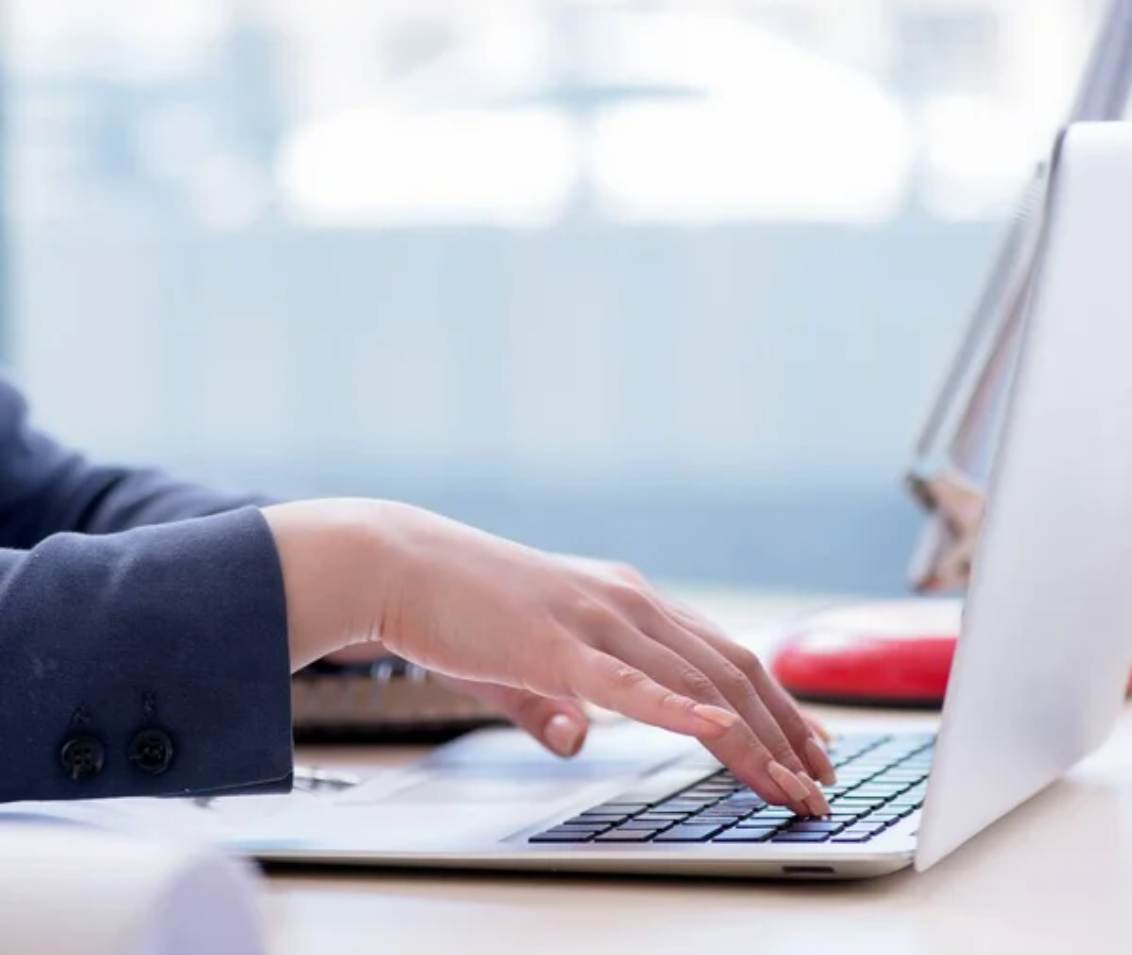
(1) The red object on desk at [872, 653] vs the laptop keyboard at [748, 818], which is nearer the lens?
Solution: Measured from the camera, the closer of the red object on desk at [872, 653] and the laptop keyboard at [748, 818] is the laptop keyboard.
(2) In this picture, how far from the camera is the laptop key at [689, 833]?
Solution: By my estimate, the laptop key at [689, 833] is 0.901 meters from the camera.
(3) Distance from camera to the surface at [51, 731]: does it exceed 1.8 meters?
Solution: nope
(4) What's the distance from my viewpoint to the surface at [38, 450]?
Solution: The z-distance from the camera to the surface at [38, 450] is 1.419 meters.
(5) How far back from the lens is the surface at [212, 697]?
Solution: The surface at [212, 697] has a depth from the camera of 0.925 meters.
(6) What depth does the camera see the surface at [1002, 642] at?
Solution: The camera sees the surface at [1002, 642] at a depth of 0.876 meters.
